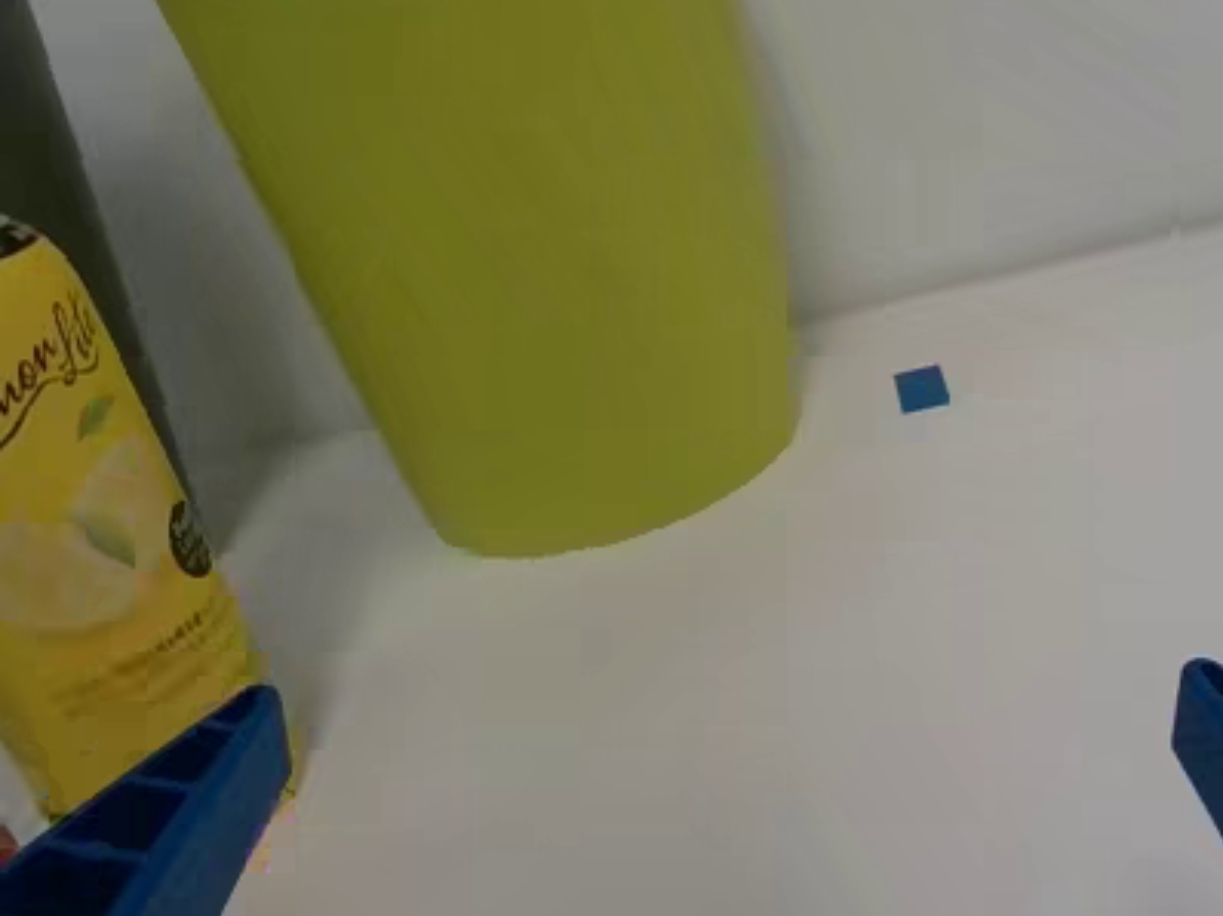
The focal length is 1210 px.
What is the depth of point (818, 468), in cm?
43.4
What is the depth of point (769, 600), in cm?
36.4
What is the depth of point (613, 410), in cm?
40.3
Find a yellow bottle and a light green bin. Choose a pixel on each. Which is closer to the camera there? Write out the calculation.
Yellow bottle: at (115, 613), depth ≈ 28.9 cm
Light green bin: at (520, 149), depth ≈ 36.3 cm
Compare the depths: 28.9 < 36.3
Closer to the camera: yellow bottle
